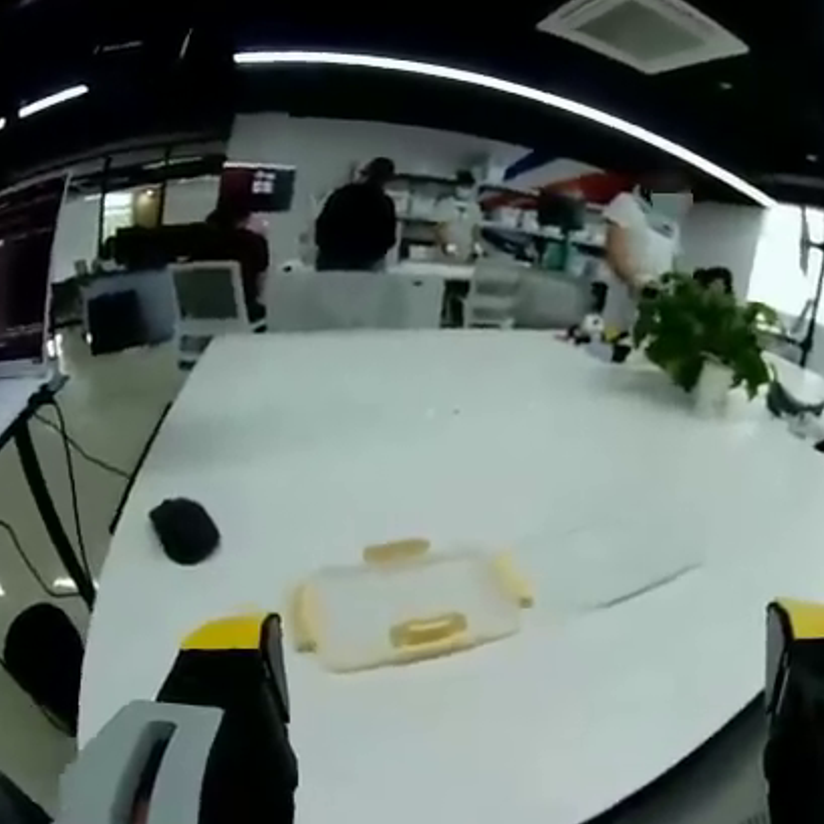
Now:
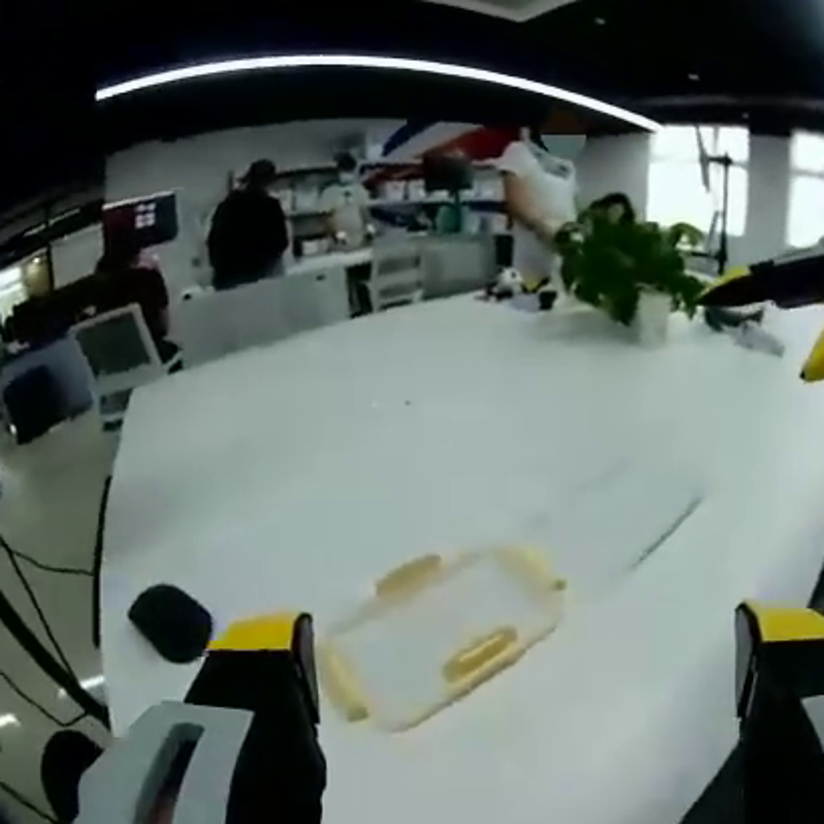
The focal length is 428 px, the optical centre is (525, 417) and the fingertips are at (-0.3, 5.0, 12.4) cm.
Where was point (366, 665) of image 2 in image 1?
[328, 610]
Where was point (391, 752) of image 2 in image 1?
[329, 687]
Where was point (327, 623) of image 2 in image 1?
[312, 568]
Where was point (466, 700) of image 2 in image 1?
[410, 667]
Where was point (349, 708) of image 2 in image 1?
[301, 640]
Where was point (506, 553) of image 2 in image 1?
[488, 560]
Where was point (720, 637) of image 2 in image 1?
[674, 686]
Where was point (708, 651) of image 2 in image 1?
[658, 695]
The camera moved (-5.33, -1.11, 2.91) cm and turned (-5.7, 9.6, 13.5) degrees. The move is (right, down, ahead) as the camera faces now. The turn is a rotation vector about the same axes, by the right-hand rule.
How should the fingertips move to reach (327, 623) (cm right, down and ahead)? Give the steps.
Match in image 1: (312, 568)
Lens distortion: too large to triangulate
Estimated depth ~ 29.3 cm
Right of the camera ~ -16.2 cm
Down from the camera ~ 16.8 cm
From the fingertips = (right, down, depth) - fingertips = (-16.2, 16.8, 29.3) - (-0.3, 5.0, 12.4) = (-15.9, 11.8, 16.9) cm
Between the fingers? no
